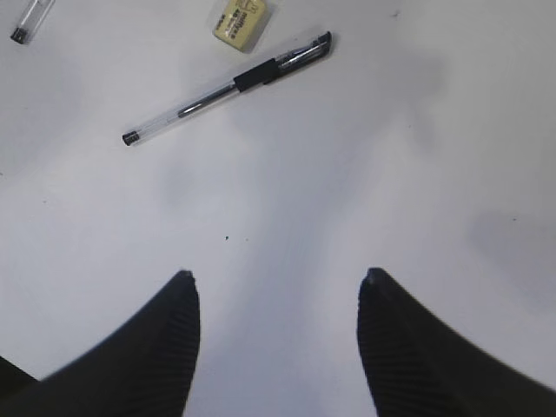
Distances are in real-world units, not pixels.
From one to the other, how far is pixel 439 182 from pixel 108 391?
0.824ft

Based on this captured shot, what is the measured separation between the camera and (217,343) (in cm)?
29.3

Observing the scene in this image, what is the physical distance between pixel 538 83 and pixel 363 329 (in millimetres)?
236

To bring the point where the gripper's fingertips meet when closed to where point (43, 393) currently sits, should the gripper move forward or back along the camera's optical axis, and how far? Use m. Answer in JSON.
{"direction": "back", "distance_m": 0.056}

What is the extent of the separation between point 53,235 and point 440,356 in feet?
0.94

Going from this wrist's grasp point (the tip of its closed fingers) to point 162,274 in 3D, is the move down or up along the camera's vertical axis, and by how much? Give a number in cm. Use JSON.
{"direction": "down", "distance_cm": 3.1}

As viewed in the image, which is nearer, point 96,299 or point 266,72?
point 266,72

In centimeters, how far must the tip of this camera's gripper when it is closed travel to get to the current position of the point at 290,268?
16.8

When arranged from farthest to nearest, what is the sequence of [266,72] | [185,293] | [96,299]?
[96,299]
[266,72]
[185,293]

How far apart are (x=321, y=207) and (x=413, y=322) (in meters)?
0.20

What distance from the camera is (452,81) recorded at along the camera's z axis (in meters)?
0.27

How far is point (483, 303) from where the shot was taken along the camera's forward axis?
27.9cm

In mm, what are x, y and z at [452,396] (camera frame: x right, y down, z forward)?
(25, 30, 63)

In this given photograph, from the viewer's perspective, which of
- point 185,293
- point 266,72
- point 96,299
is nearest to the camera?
point 185,293

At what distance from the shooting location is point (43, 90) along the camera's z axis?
292 millimetres

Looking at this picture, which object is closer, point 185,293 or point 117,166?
point 185,293

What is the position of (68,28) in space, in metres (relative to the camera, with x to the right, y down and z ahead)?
(-0.142, -0.110, 0.289)

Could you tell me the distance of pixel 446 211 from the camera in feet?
0.91

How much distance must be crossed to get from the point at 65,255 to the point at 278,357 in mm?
162

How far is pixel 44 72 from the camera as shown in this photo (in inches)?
11.48

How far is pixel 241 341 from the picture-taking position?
29.1cm

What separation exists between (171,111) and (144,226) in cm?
8.0

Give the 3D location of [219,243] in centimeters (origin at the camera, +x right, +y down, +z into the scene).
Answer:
(-4.1, 3.5, 28.9)

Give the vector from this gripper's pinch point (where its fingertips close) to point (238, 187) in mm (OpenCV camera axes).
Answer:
(-26, -29, 165)

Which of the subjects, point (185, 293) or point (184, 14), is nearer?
point (185, 293)

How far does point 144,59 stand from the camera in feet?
0.94

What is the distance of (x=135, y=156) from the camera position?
0.29 meters
